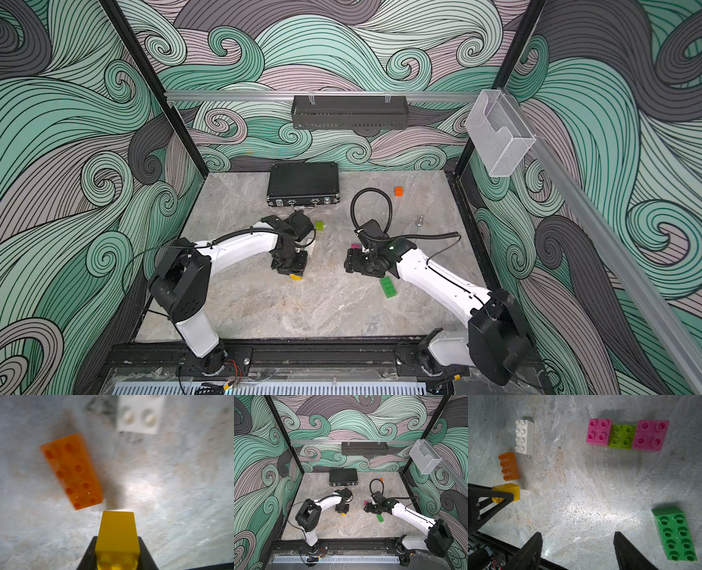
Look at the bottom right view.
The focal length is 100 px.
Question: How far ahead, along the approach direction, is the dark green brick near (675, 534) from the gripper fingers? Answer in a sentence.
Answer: The along-axis distance from the fingertips to the dark green brick near (675, 534) works out to 1.1in.

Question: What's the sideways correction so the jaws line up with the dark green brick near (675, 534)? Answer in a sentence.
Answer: The lateral offset of the dark green brick near (675, 534) from the gripper fingertips is 5.3in to the right.

